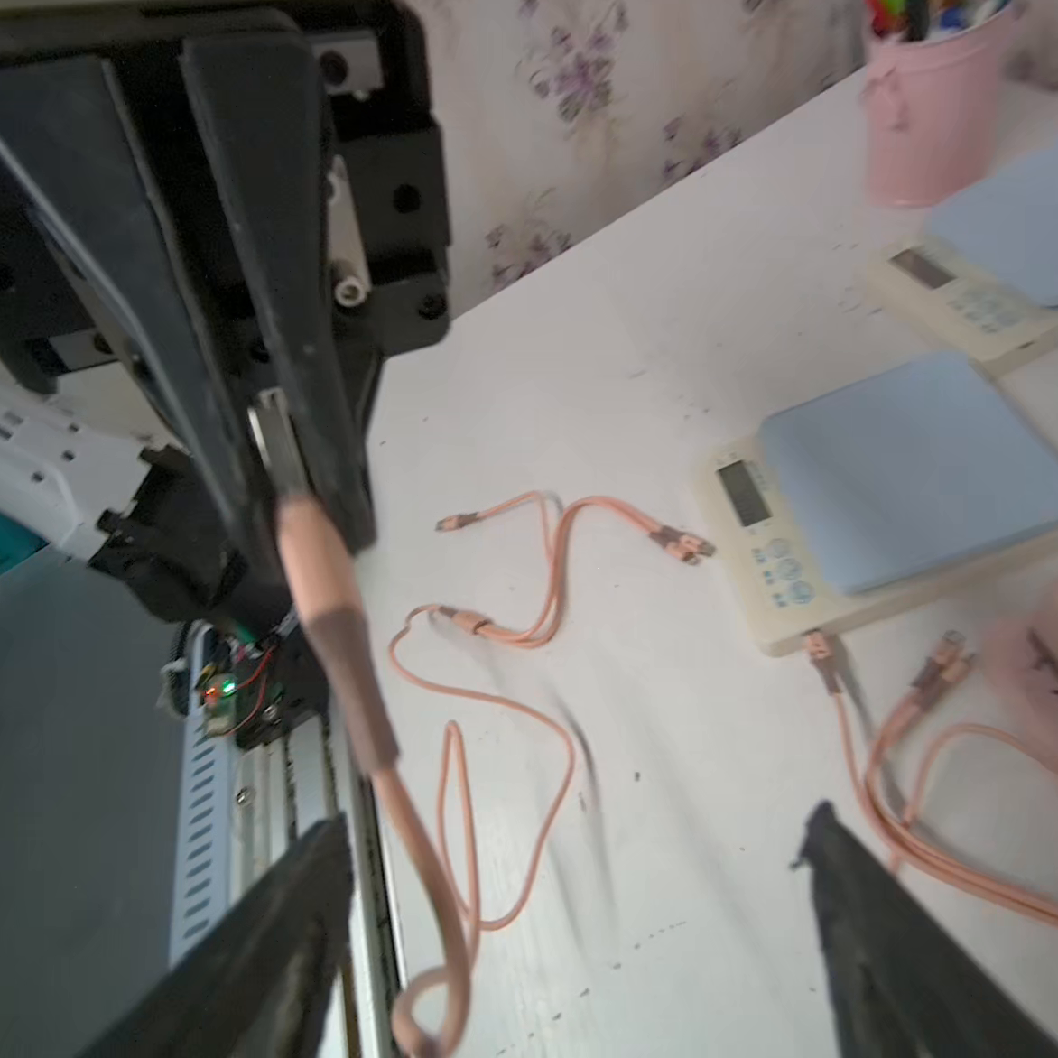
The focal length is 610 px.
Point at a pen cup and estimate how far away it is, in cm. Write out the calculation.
Location: (933, 85)
Edge pixels: (861, 96), (998, 109)
Span in the image = √((998 - 861)² + (109 - 96)²) = 138 px
Physical span ≈ 9.7 cm
Distance = focal length × physical span / span in the image = 610 × 9.7 / 138 = 42.9 cm
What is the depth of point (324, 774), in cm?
39.8
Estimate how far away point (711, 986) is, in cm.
26.9
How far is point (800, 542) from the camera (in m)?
0.35
